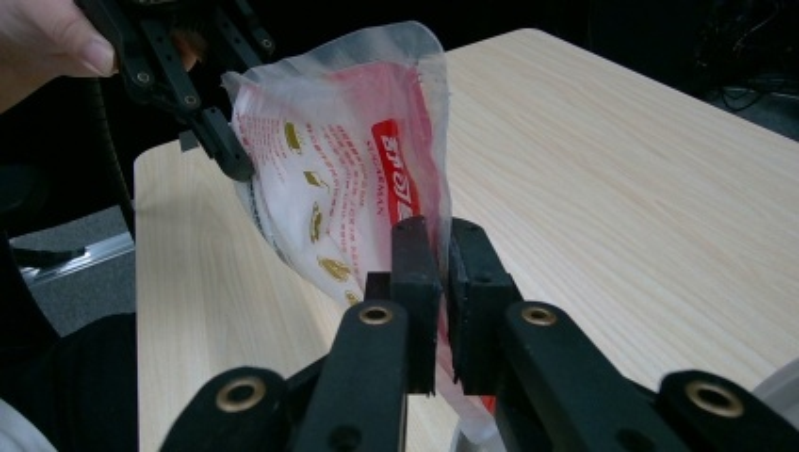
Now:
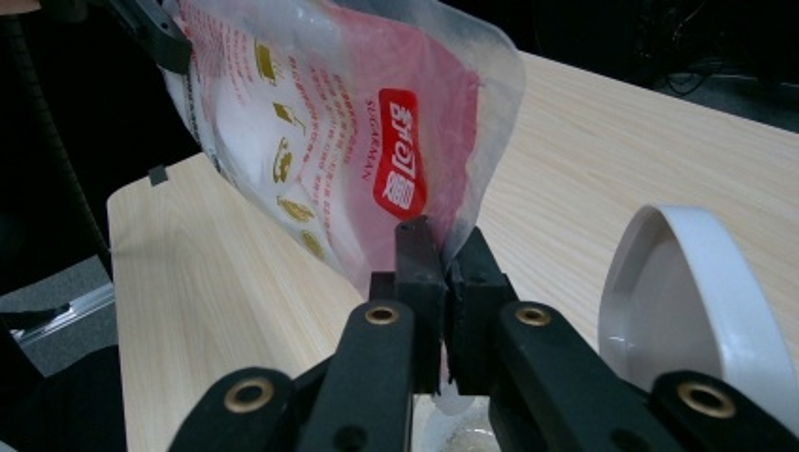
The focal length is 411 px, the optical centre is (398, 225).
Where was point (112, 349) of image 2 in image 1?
[127, 318]
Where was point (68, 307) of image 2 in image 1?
[84, 252]
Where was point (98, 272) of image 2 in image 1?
[117, 220]
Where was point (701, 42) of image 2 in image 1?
[765, 56]
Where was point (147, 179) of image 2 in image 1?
[177, 144]
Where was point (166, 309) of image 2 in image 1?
[189, 292]
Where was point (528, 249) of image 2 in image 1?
[585, 281]
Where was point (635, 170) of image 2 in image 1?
[711, 206]
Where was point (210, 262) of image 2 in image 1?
[237, 246]
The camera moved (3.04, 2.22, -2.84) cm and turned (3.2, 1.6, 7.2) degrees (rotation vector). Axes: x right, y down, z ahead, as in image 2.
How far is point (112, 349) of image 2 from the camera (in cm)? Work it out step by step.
Same point in image 1: (127, 318)
Lens distortion: small
Without the rotation = (127, 318) rotated by (-3.2, -1.6, -7.2) degrees = (121, 380)
Disparity in y = 380 - 349 = 31 px
Pixels from centre = 380 - 225 = 155 px
Depth = (focal length * move down - pixels from centre * move ahead) / disparity = (411 * 2.22 - 155 * (-2.84)) / 31 = (912.42 - (-440.2)) / 31 = 1352.62 / 31 = 43.6 cm
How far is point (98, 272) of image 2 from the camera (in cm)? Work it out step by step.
Same point in image 1: (117, 220)
Lens distortion: small
Without the rotation = (117, 220) rotated by (-3.2, -1.6, -7.2) degrees = (102, 280)
Disparity in y = 280 - 272 = 8 px, too small to triangulate
Depth by eye ~ 134.3 cm
